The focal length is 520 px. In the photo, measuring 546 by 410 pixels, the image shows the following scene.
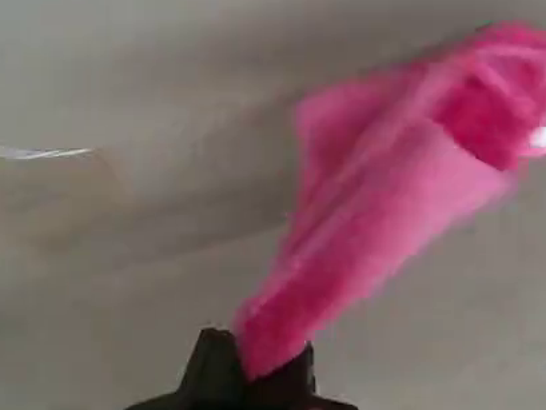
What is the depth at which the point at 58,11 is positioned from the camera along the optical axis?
24.7cm

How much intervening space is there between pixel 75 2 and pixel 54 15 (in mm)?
12

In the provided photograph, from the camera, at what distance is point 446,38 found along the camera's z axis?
0.894ft

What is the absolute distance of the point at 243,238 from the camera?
309 mm

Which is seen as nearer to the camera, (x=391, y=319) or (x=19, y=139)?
(x=19, y=139)

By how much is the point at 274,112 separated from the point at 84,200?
11.6cm

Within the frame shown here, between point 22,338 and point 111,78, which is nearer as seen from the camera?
point 111,78

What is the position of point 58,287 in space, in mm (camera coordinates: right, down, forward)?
(-127, 49, 309)

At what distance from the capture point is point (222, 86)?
0.270 m

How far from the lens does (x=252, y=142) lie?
28.5 centimetres

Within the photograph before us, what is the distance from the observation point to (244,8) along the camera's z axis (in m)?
0.256

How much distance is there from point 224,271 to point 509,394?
24.8cm

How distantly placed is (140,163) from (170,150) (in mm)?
18

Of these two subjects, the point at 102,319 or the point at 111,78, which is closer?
the point at 111,78

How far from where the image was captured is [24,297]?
0.309 metres

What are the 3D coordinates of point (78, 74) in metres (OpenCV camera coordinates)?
(-0.098, -0.066, 0.260)

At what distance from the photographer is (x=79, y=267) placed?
306 mm

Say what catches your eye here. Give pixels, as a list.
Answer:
- rag (442, 178)
